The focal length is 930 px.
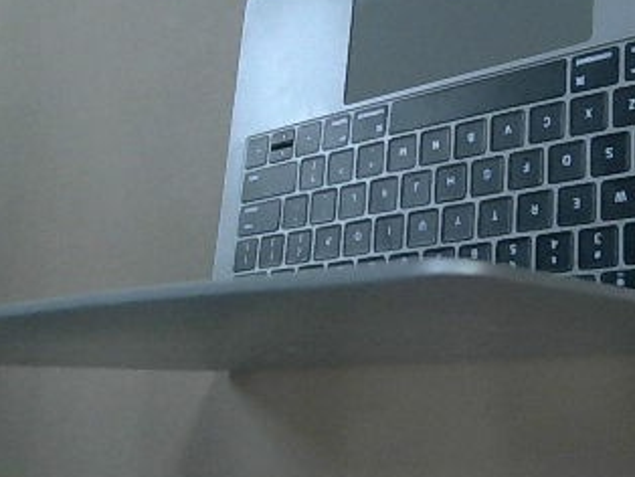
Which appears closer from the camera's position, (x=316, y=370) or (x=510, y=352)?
(x=510, y=352)

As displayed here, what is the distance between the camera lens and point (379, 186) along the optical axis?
435 millimetres

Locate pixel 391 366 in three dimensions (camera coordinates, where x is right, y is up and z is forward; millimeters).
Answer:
(33, -57, 416)

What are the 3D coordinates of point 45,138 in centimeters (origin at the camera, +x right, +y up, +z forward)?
(-18.4, 6.8, 67.6)

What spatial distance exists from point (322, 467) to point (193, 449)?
0.092m

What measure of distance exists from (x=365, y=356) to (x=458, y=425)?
5.3cm

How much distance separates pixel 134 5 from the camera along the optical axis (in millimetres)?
641

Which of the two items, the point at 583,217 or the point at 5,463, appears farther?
the point at 5,463

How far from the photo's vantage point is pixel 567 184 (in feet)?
1.197

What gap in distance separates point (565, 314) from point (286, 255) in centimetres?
27.5

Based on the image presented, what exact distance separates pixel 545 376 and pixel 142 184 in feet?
1.009

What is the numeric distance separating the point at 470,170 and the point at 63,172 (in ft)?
1.116

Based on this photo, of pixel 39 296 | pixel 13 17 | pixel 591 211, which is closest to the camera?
pixel 591 211

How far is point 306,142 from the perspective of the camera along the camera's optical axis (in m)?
0.478

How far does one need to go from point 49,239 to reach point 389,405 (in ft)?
1.033

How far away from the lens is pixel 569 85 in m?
0.376

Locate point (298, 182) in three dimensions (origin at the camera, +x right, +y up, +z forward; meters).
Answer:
(-0.009, 0.028, 0.476)

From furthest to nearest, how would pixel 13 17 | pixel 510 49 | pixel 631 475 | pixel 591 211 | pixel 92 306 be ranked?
1. pixel 13 17
2. pixel 510 49
3. pixel 591 211
4. pixel 631 475
5. pixel 92 306

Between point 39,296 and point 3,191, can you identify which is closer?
point 39,296

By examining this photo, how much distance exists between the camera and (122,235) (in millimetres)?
584

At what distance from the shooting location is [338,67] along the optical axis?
0.476 metres

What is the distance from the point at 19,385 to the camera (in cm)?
62.0

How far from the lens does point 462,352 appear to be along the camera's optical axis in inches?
13.54
